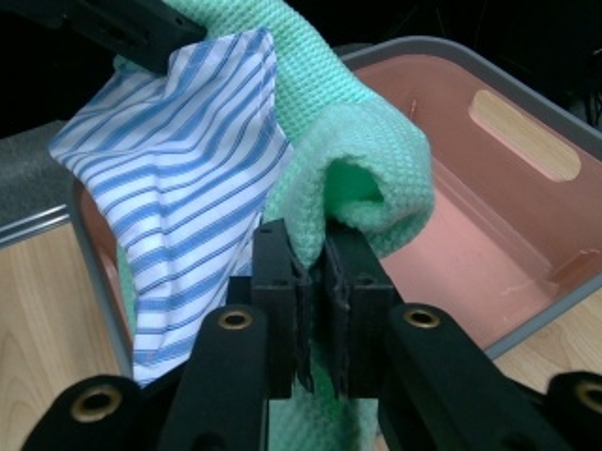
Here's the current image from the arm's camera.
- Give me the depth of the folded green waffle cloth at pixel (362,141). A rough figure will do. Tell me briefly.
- Around 4 in.
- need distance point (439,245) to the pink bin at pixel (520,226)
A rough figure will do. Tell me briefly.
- approx 2 in
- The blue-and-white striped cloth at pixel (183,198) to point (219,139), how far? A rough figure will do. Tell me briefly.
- ~1 in
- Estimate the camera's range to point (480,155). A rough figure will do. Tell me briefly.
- Maybe 12 in.
